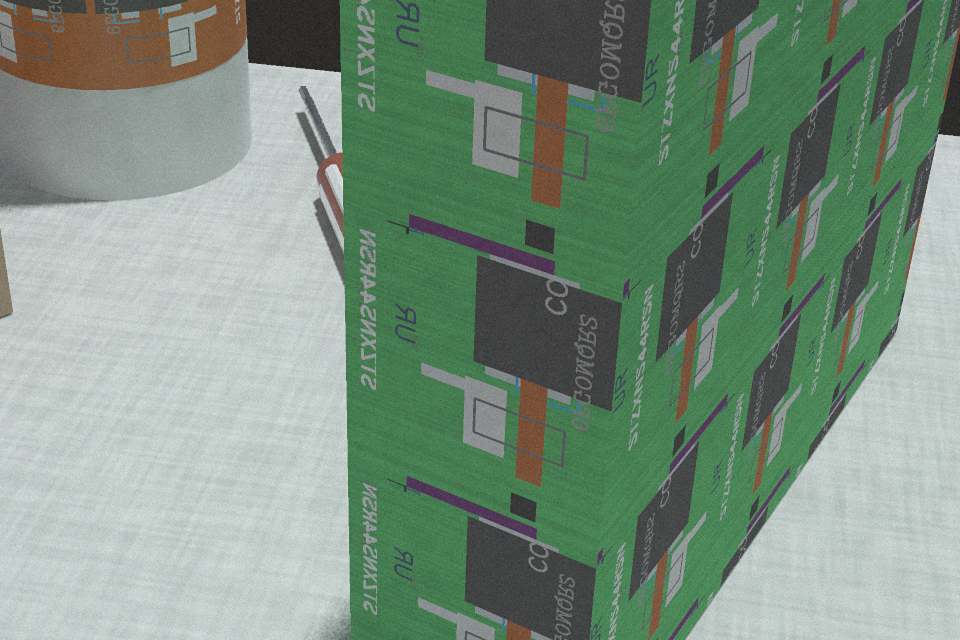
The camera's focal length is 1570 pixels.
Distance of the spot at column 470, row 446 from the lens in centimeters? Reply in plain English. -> I'd estimate 28.8 cm.
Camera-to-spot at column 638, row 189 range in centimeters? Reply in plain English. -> 24.5 cm.
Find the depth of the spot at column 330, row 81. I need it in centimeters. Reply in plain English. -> Roughly 60.8 cm.
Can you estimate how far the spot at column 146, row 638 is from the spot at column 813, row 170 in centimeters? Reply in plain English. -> They're about 18.0 cm apart.
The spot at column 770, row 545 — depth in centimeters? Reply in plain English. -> Depth: 38.9 cm.
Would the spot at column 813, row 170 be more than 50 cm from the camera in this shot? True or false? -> False.
